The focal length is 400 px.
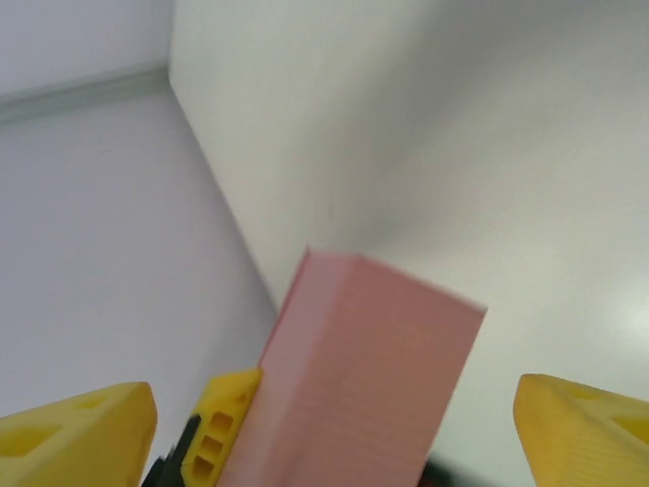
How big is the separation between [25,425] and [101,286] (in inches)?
26.25

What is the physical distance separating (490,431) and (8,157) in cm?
78.8

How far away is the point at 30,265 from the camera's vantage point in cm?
62.2

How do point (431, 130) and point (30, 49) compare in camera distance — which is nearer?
point (431, 130)

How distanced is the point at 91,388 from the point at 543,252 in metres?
0.676

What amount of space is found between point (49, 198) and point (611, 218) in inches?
29.75

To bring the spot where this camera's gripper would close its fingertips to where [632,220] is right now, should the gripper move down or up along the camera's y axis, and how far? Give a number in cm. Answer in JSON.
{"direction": "up", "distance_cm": 4.7}

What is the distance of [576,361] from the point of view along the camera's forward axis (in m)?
0.251

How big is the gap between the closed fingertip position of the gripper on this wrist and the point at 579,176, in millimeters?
182

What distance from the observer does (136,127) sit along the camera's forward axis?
726 mm

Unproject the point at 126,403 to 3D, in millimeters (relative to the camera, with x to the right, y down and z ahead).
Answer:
(-42, 34, 83)

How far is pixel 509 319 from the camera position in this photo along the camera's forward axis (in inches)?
11.25

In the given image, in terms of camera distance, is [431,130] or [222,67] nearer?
[431,130]

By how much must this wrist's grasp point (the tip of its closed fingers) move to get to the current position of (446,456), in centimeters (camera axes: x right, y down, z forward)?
(14.1, 21.6, 37.2)

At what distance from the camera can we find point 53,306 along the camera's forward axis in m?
0.625

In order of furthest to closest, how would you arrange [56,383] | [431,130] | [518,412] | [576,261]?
[56,383]
[431,130]
[576,261]
[518,412]

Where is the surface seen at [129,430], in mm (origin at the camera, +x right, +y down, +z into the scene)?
(-42, 40, 84)

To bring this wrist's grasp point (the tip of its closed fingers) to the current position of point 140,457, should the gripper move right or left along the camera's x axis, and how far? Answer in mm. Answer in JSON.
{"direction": "left", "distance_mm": 43}

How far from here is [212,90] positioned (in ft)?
1.983

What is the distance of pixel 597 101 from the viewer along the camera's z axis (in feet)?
0.594

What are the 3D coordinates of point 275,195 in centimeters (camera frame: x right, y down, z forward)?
(-7.4, -6.8, 56.8)

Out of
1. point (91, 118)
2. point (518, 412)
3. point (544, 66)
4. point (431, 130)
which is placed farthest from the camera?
point (91, 118)

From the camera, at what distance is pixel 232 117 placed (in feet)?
1.905

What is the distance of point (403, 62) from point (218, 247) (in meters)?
0.557

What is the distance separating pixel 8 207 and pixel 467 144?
70.4 centimetres

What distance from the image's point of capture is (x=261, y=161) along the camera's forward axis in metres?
0.558

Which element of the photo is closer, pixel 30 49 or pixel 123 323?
pixel 30 49
